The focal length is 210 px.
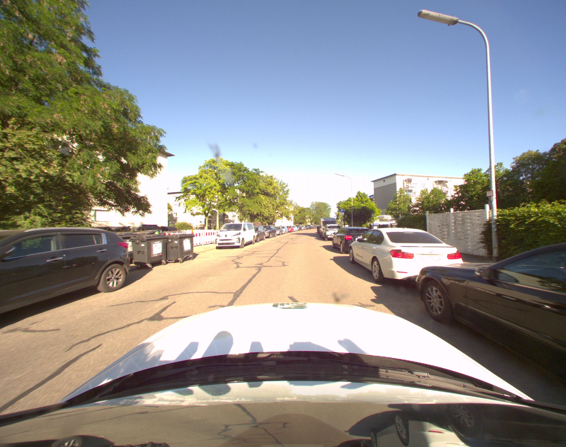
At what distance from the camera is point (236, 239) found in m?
14.6

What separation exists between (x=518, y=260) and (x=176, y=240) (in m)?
9.97

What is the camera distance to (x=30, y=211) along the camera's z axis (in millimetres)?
7551

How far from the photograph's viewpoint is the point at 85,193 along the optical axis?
30.0 ft

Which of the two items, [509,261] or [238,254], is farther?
[238,254]

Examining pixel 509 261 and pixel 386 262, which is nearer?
pixel 509 261

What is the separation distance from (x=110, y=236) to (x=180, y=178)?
44.3m

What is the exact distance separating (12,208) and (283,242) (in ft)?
46.8

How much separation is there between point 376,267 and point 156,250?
27.0 ft

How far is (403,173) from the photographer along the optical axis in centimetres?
6448

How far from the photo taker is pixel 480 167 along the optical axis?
119 ft

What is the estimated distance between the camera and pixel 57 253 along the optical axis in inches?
164

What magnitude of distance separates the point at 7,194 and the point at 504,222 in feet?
54.7

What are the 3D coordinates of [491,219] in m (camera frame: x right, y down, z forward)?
(7.24, -0.09, 7.49)

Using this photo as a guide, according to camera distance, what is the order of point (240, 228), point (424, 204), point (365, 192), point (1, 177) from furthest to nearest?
point (424, 204) > point (365, 192) > point (240, 228) > point (1, 177)

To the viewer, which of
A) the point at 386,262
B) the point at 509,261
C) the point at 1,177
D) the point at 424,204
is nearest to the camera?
the point at 509,261

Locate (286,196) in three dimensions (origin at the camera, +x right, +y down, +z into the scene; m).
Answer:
(-0.13, -7.91, 66.82)

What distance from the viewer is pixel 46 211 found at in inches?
303

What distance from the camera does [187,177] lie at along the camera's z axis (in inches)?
1743

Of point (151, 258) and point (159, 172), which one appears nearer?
point (151, 258)

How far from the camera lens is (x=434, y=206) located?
1912 inches

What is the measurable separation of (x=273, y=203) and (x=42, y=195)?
51.9 metres

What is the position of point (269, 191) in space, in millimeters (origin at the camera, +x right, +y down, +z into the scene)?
(-4475, -7847, 54382)
